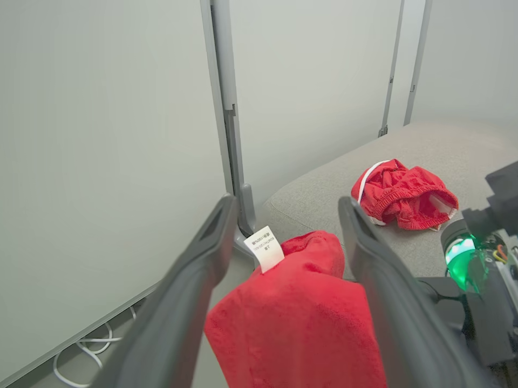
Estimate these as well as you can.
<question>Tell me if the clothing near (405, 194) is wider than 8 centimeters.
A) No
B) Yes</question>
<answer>B) Yes</answer>
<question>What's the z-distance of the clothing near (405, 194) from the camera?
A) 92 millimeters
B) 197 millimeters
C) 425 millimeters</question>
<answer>C) 425 millimeters</answer>
